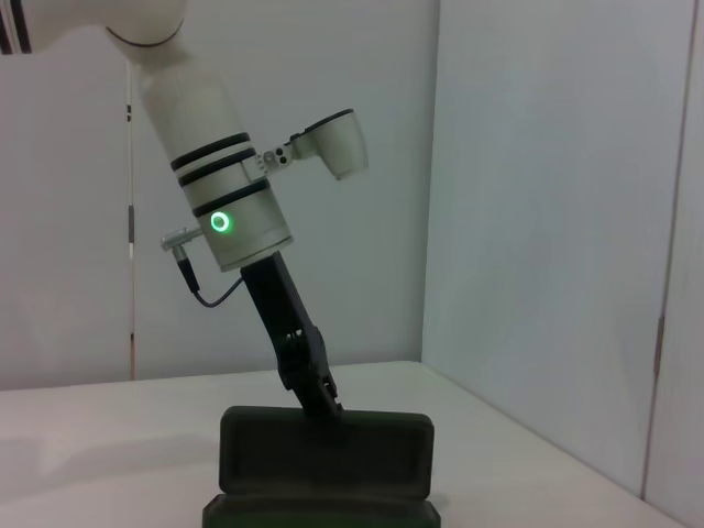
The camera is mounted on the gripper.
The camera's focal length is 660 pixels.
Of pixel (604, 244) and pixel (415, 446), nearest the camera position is pixel (415, 446).
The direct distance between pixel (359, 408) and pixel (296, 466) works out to 26 cm.
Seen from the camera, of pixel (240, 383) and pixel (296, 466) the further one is pixel (240, 383).
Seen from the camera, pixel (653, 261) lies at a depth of 51 cm.
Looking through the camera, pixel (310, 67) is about 80 cm away.
